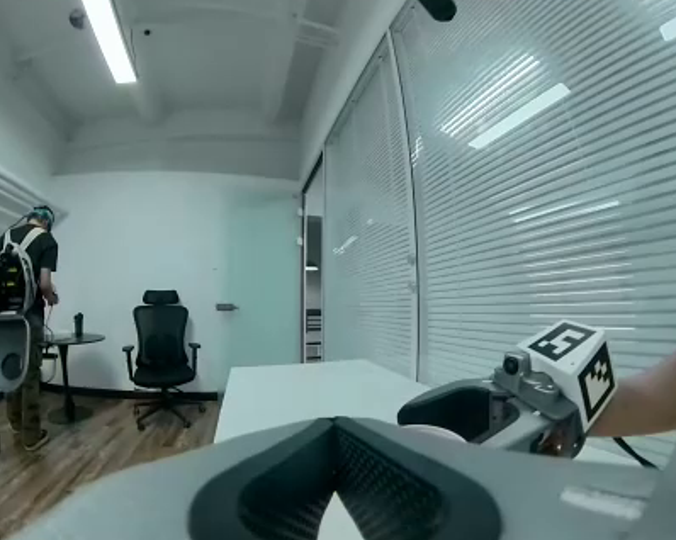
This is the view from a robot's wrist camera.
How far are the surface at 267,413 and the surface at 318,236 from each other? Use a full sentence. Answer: From the surface at 267,413 to the surface at 318,236 it is 261 cm.
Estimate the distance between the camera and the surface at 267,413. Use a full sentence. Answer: Along the camera's viewing axis, the surface at 267,413 is 57 cm out.
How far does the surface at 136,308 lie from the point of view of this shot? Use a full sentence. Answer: In this image, the depth of the surface at 136,308 is roughly 209 cm.
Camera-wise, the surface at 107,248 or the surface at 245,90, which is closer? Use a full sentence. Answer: Depth-wise, of the surface at 107,248 and the surface at 245,90, the nearer is the surface at 107,248.
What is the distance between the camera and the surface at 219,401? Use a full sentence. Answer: The range from the camera to the surface at 219,401 is 238 cm.
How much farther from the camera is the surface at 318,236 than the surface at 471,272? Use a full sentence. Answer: Compared with the surface at 471,272, the surface at 318,236 is farther from the lens by 238 cm.
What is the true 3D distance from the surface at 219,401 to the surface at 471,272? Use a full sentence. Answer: distance from the surface at 219,401 to the surface at 471,272 is roughly 275 cm
